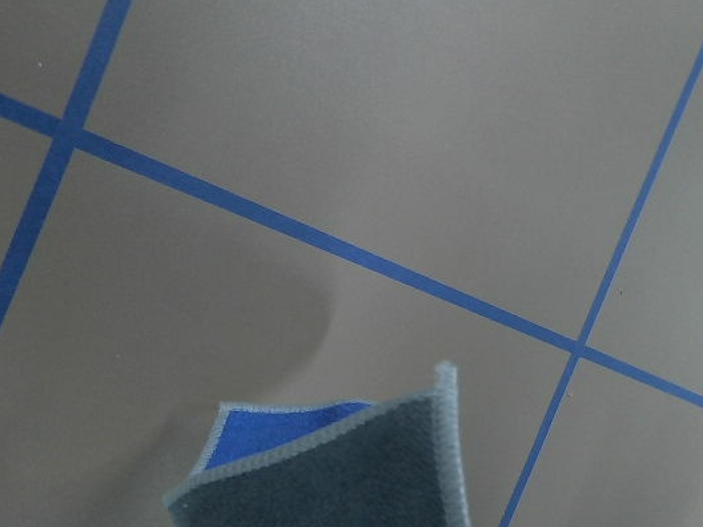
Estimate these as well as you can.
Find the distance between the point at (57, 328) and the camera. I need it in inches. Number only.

12.7

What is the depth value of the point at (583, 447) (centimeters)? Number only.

51.7

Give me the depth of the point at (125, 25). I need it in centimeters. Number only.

31.2

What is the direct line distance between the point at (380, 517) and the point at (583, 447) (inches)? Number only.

12.2

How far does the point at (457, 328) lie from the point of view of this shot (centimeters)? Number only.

43.5

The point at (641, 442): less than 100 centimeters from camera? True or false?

True.

